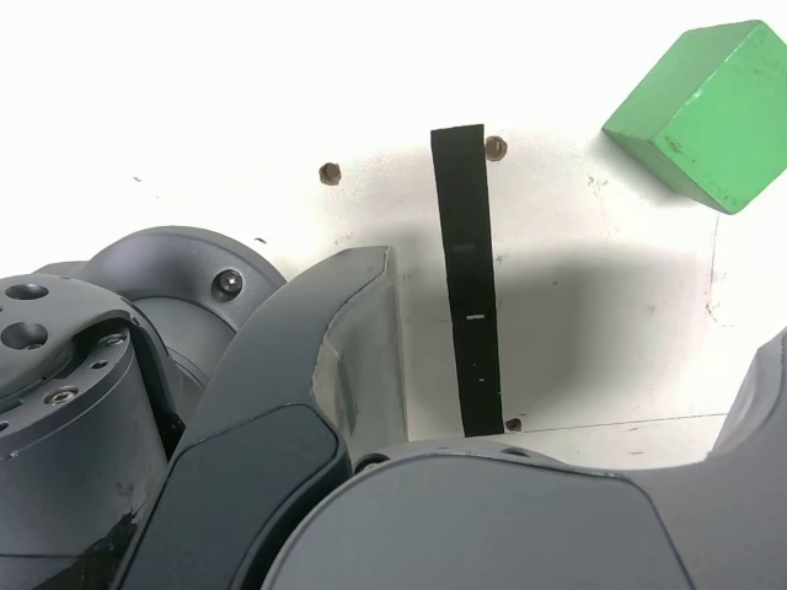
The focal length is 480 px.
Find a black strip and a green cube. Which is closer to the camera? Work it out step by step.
Black strip: at (458, 148), depth ≈ 18.2 cm
Green cube: at (703, 122), depth ≈ 14.0 cm
Compare the depths: 14.0 < 18.2
Answer: green cube
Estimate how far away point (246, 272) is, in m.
0.194
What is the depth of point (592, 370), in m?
0.225
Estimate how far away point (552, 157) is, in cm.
18.4
